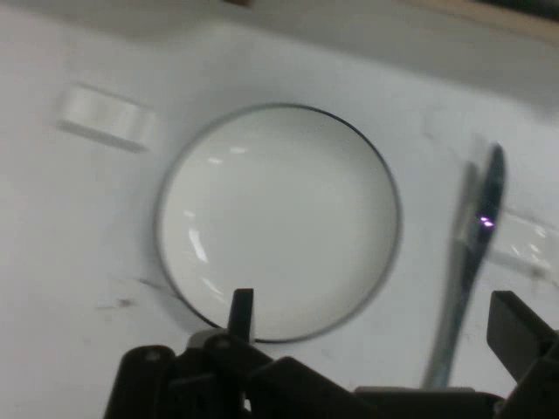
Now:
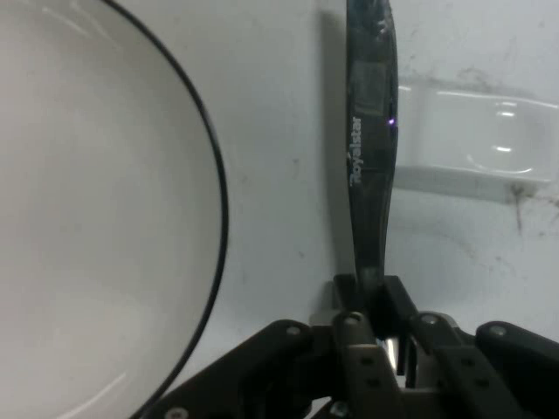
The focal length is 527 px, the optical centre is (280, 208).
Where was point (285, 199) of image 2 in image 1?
[416, 247]
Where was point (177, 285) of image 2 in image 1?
[353, 276]
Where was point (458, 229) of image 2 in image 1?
[503, 285]
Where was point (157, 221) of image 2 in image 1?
[350, 242]
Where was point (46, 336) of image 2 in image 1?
[283, 283]
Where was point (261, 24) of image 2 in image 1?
[425, 159]
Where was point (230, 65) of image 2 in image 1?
[404, 175]
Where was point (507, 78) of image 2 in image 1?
[544, 216]
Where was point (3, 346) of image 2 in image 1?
[262, 283]
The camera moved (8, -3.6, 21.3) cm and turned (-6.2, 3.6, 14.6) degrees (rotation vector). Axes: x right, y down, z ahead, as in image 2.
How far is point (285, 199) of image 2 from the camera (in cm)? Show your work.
Same point in image 1: (416, 247)
Lens distortion: small
Without the rotation = (416, 247) rotated by (6.2, -3.6, -14.6) degrees = (380, 159)
Disparity in x = 380 - 285 = 95 px
Pixels from centre = 380 - 280 = 100 px
Depth = (focal length * move right - pixels from centre * move ahead) / disparity = (527 * 8 - 100 * 21.3) / 95 = (4216 - 2130) / 95 = 2086 / 95 = 22.0 cm
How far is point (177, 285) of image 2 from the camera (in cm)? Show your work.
Same point in image 1: (353, 276)
Lens distortion: small
Without the rotation = (353, 276) rotated by (6.2, -3.6, -14.6) degrees = (327, 203)
Disparity in x = 327 - 177 = 150 px
Pixels from centre = 327 - 280 = 47 px
Depth = (focal length * move right - pixels from centre * move ahead) / disparity = (527 * 8 - 47 * 21.3) / 150 = (4216 - 1001.1) / 150 = 3214.9 / 150 = 21.4 cm
